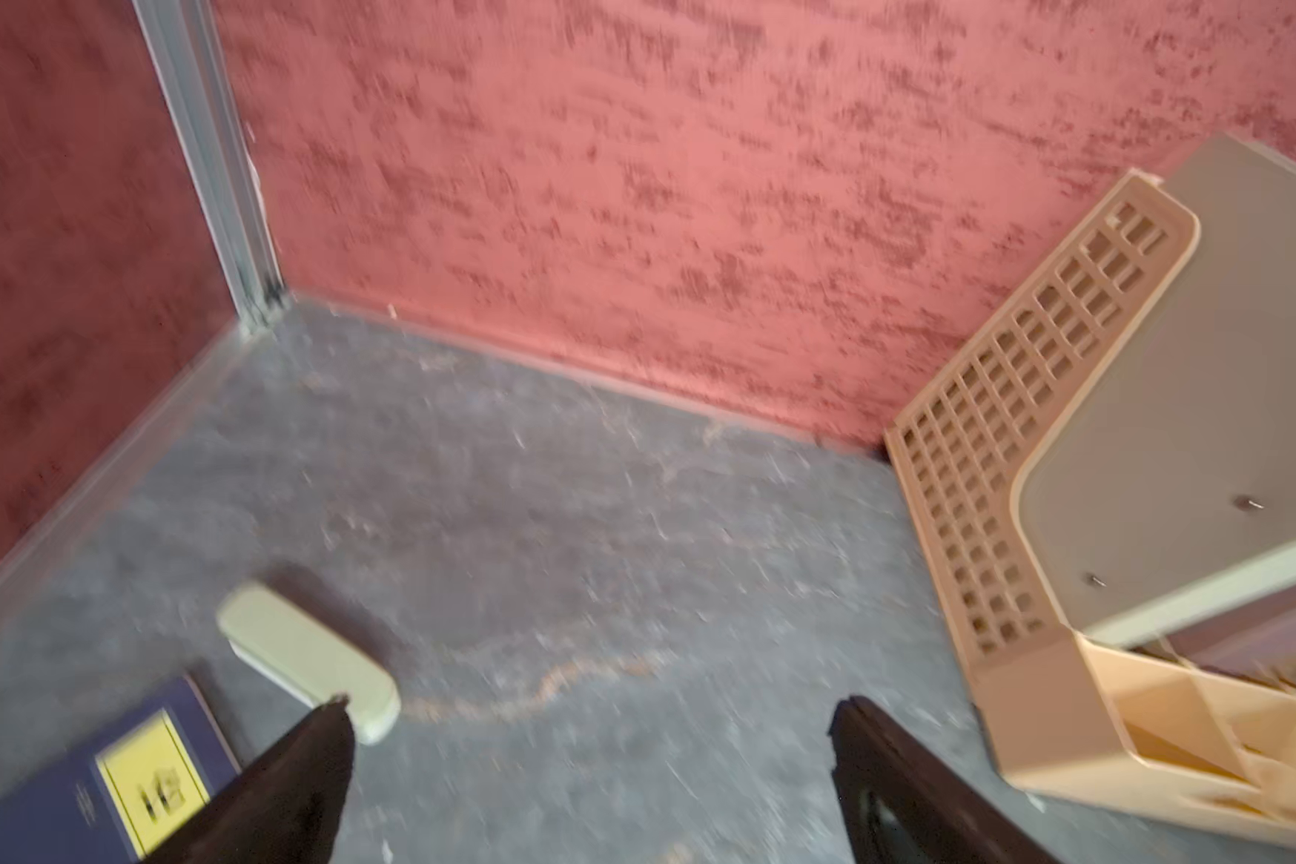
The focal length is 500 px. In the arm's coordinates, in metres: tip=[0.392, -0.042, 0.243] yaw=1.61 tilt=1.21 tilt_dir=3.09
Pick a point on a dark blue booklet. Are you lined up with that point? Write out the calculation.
Dark blue booklet: pixel (115, 779)
Going straight down, the gripper lands at: (488, 851)
Gap right in the picture ≈ -0.182 m
Gap up in the picture ≈ 0.022 m
Picture right, in the arm's axes = (cos(yaw), sin(yaw)) = (cos(1.61), sin(1.61)) = (-0.039, 0.999)
Picture up, in the arm's axes = (-sin(yaw), cos(yaw)) = (-0.999, -0.039)
Move = gap right · picture right + gap up · picture up = -0.182 · (-0.039, 0.999) + 0.022 · (-0.999, -0.039) = (-0.015, -0.183) m
New position = tip + move = (0.392, -0.042) + (-0.015, -0.183) = (0.377, -0.225) m
Length of the move = √((-0.015)² + (-0.183)²) = 0.184 m
Lined up (within 0.02 m)? 0.184 ≥ 0.02, so no
